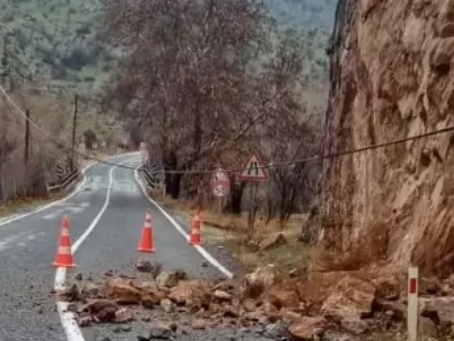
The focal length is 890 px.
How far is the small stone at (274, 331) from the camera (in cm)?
925.0
